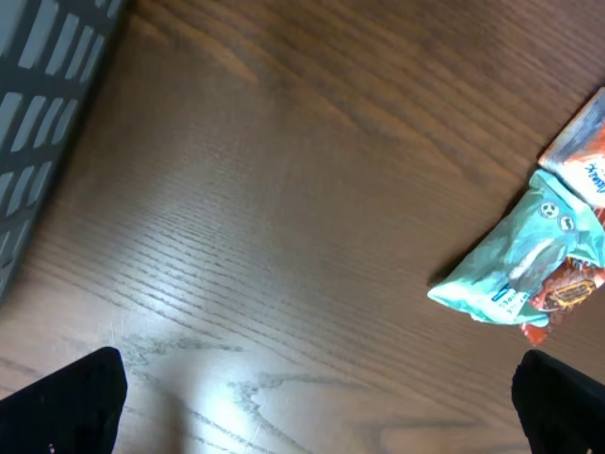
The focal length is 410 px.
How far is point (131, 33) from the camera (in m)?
0.256
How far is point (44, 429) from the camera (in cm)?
7.3
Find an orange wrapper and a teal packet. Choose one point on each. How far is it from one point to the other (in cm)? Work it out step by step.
Orange wrapper: pixel (604, 144), depth ≈ 27.9 cm
Teal packet: pixel (550, 231), depth ≈ 28.1 cm
Difference in the image plane ≈ 7.0 cm
Depth difference = 28.1 - 27.9 = 0.2 cm
Distance = sqrt(difference in the image plane^2 + depth difference^2) = sqrt(7.0^2 + 0.2^2) = 7.0 cm
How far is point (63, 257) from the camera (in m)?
0.279
